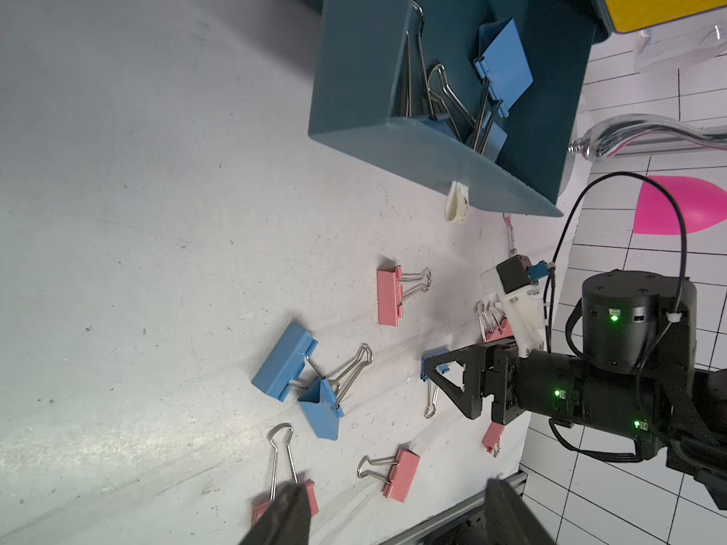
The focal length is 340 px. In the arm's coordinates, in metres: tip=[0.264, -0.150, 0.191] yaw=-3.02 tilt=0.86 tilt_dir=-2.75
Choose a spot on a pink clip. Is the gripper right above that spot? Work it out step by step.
Pink clip: at (392, 296)
Spot straight below the gripper: (174, 340)
Error right in the image: about 0.178 m
Error up in the image: about -0.006 m (measured in the arm's xy plane; from this camera angle, the point appears above the landing spot)
Image right, in the arm's axes = (cos(yaw), sin(yaw)) = (cos(-3.02), sin(-3.02)) = (-0.993, -0.121)
Image up, in the arm's axes = (-sin(yaw), cos(yaw)) = (0.121, -0.993)
Move = error right * image right + error up * image up = 0.178 * (-0.993, -0.121) + (-0.006) * (0.121, -0.993) = (-0.177, -0.016) m
New position = tip + move = (0.264, -0.150) + (-0.177, -0.016) = (0.087, -0.166) m
Distance to move = sqrt((-0.177)^2 + (-0.016)^2) = 0.178 m
Lined up (within 0.02 m)? 0.178 >= 0.02, so no
